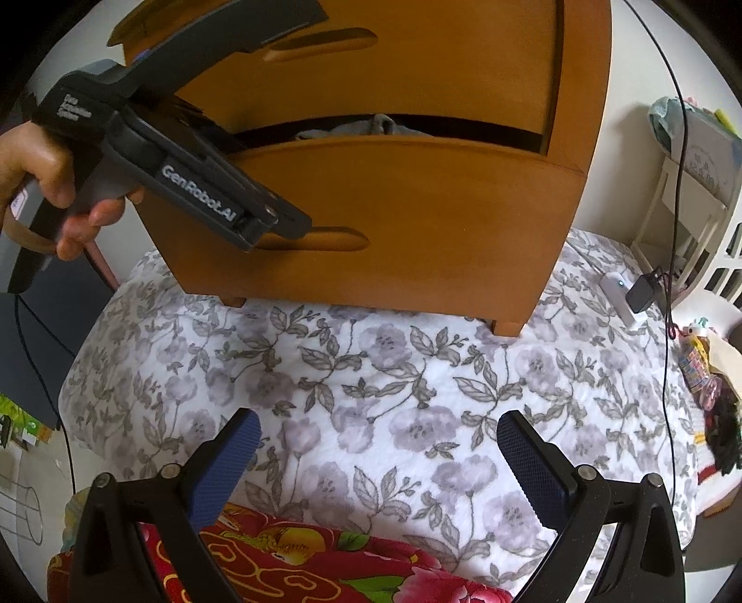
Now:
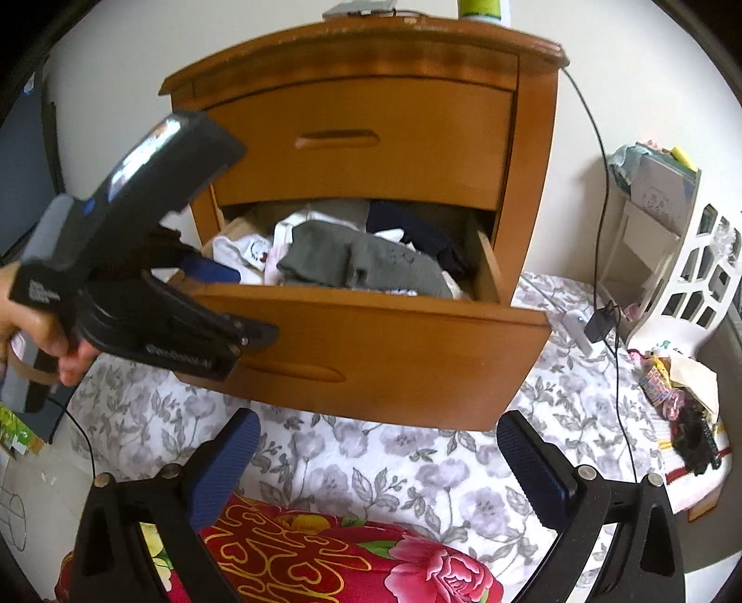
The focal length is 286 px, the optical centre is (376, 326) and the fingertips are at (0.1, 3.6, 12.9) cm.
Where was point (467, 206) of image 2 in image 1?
[503, 125]
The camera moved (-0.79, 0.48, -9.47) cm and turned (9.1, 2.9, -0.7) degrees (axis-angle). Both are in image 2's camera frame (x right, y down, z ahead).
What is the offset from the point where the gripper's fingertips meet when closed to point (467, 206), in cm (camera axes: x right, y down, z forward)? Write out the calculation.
Same point in image 1: (503, 125)
Lens distortion: too large to triangulate
Estimated depth: about 30.1 cm
Right of the camera: about 10.7 cm
Down from the camera: about -14.0 cm
Offset = (right, down, depth) - fingertips = (10.7, -14.0, 30.1) - (0.1, 3.6, 12.9) = (10.6, -17.6, 17.2) cm
Between the fingers? no
